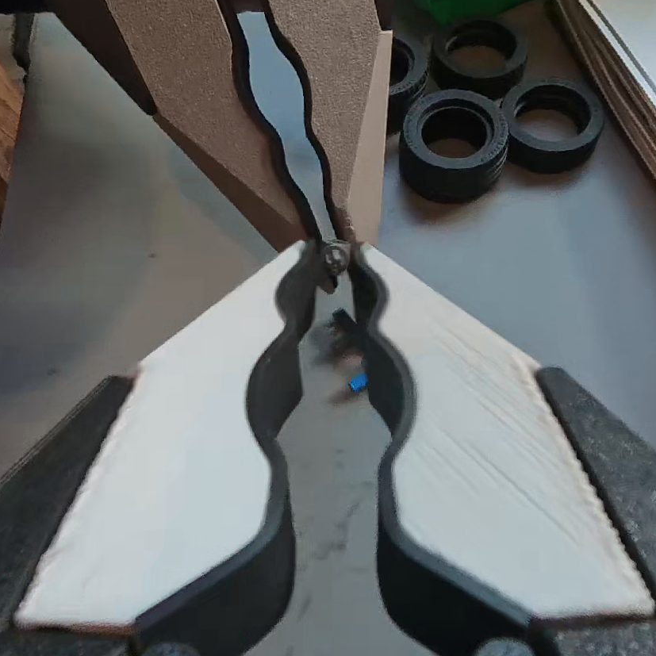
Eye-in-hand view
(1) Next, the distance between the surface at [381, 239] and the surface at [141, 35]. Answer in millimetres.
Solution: 131
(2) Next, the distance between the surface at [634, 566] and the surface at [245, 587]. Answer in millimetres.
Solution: 42
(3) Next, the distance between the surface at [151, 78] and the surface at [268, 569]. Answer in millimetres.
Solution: 124
